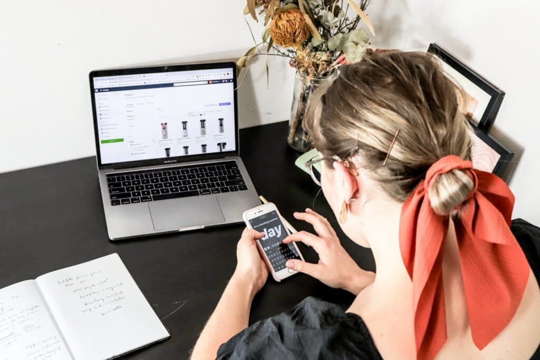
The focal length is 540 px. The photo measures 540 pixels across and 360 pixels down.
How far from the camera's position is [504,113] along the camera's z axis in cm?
118

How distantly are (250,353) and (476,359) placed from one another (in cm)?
34

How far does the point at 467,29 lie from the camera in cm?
124

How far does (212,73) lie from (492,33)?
2.08ft

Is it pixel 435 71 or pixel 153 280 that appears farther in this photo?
pixel 153 280

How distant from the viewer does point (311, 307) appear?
0.83 metres

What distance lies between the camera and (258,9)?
1323 millimetres

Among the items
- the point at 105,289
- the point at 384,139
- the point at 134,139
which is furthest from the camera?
the point at 134,139

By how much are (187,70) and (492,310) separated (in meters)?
0.84

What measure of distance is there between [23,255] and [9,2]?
1.67ft

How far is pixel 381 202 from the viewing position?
83 centimetres

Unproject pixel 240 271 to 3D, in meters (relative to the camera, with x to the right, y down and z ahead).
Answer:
(-0.06, 0.18, 1.05)

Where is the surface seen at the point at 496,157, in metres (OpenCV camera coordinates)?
(0.49, -0.05, 1.16)

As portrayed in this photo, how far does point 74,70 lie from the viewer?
1.22m

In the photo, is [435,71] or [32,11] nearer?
[435,71]

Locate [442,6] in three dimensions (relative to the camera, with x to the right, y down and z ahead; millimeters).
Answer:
(415, -418, 1300)

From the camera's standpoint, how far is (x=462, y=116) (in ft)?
2.67

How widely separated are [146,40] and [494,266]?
90cm

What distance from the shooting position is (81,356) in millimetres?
905

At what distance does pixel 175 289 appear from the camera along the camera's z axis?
3.45 ft

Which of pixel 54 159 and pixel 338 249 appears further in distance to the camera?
pixel 54 159

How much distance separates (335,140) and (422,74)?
0.16 m

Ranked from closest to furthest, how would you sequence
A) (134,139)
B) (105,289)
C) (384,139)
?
(384,139)
(105,289)
(134,139)
